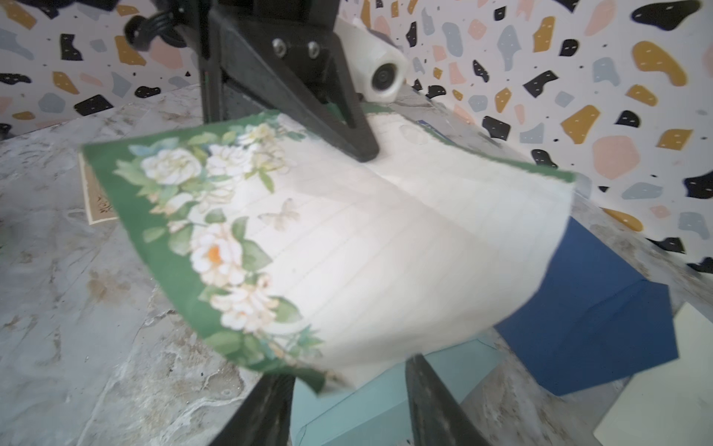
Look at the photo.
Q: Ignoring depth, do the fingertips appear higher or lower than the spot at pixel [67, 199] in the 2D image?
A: In the 2D image, the fingertips appear lower than the spot at pixel [67, 199].
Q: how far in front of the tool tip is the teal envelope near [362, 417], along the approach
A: 0.069 m more.
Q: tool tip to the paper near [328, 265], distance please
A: 0.042 m in a straight line.
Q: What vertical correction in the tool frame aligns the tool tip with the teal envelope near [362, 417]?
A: Move 0.166 m down.
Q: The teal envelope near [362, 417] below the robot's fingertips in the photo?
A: Yes.
